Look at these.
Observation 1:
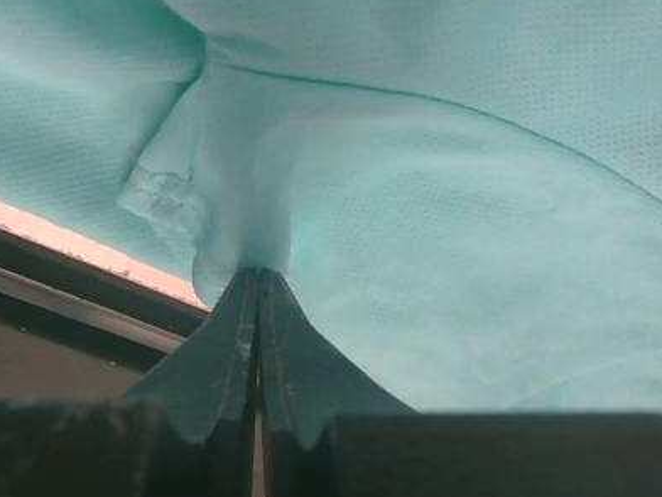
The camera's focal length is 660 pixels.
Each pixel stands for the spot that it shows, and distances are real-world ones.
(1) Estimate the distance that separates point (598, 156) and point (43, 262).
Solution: 15 centimeters.
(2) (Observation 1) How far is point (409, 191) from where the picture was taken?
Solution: 17 centimeters.
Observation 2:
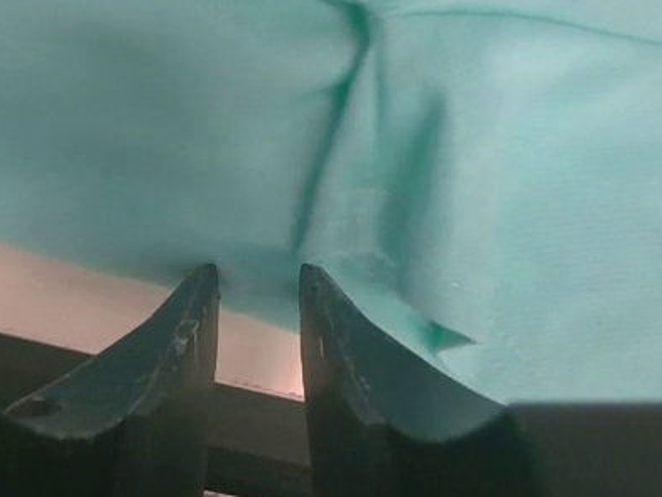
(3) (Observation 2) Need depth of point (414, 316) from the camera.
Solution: 17 centimeters.
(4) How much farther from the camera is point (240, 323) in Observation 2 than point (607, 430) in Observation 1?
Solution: 13 centimeters.
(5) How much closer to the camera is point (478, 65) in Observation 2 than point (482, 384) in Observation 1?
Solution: 6 centimeters.
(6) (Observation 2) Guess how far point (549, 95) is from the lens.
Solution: 17 centimeters.
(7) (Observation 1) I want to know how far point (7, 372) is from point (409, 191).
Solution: 15 centimeters.
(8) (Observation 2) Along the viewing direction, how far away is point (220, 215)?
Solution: 16 centimeters.
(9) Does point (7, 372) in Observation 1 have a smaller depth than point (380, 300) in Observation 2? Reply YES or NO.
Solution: NO.
